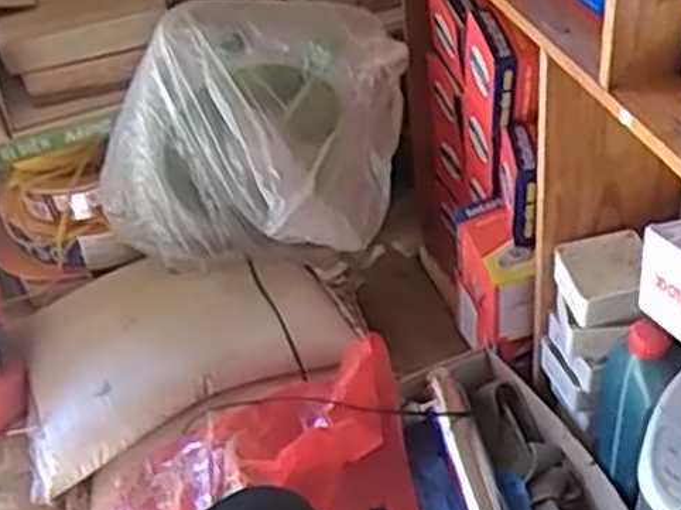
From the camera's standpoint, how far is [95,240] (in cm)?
157.8

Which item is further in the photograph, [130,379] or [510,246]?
[130,379]

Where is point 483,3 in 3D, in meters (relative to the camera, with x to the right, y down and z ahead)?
(0.193, -0.334, 1.284)

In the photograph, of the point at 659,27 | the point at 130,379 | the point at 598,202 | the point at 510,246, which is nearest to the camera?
the point at 659,27

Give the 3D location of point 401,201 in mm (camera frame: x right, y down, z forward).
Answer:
(113, -96, 1721)

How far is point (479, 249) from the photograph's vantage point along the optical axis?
135.6 centimetres

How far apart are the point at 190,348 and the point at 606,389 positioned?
66.4 cm

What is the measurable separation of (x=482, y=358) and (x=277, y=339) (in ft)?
1.018

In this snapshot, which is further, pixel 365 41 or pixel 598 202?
pixel 365 41

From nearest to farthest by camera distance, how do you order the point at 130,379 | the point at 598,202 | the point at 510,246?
the point at 598,202 → the point at 510,246 → the point at 130,379

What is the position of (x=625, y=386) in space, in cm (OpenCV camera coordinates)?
(33.5, 15.4, 107.4)

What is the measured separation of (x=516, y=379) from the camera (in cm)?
134.4

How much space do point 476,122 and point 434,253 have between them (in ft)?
1.388

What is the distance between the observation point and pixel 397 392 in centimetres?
131.3

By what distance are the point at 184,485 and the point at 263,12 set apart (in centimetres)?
67.5

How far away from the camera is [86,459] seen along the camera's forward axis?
1381 mm

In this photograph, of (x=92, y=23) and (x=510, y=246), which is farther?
(x=92, y=23)

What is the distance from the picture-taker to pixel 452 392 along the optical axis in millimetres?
1369

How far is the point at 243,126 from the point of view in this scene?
1391 millimetres

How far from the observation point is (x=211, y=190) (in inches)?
58.13

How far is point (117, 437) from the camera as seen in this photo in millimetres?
1387

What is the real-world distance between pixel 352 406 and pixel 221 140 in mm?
436

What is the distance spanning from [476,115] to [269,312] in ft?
1.405
